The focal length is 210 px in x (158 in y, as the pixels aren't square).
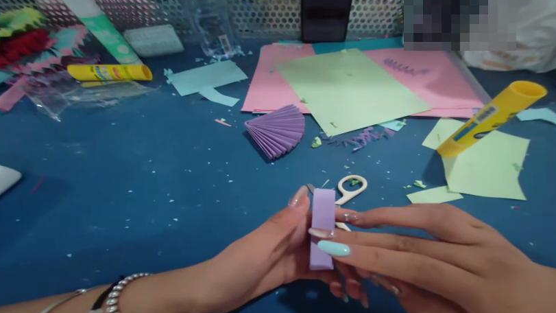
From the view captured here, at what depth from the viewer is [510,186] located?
0.625 feet

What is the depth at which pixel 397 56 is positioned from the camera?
14.60 inches

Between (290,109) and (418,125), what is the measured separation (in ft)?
0.533

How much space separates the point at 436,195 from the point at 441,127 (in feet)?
0.420

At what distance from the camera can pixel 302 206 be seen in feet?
0.404

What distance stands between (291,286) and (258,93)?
1.031 feet

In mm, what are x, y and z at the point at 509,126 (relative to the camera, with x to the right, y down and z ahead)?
(296, -52, 253)

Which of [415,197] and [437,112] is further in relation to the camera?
[437,112]

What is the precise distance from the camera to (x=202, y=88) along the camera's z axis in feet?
1.169

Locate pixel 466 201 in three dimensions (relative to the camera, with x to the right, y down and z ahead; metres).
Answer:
(0.188, 0.058, 0.185)

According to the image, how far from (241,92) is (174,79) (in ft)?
0.362

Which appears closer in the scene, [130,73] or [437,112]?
[437,112]

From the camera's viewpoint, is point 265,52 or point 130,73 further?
point 265,52

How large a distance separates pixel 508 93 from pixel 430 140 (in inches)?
3.84

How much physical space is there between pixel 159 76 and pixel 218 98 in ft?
0.393

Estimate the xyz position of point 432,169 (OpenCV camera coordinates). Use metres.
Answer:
(0.170, 0.018, 0.218)

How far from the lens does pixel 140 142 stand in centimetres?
29.0

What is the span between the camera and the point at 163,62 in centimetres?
42.3

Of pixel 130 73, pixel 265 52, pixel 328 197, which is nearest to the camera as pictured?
pixel 328 197

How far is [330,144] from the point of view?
10.18 inches

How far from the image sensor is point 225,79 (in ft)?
1.208

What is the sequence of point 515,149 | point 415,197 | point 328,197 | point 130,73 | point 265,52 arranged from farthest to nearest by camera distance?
point 265,52 > point 130,73 > point 515,149 > point 415,197 > point 328,197

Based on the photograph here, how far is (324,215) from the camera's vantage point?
0.439ft
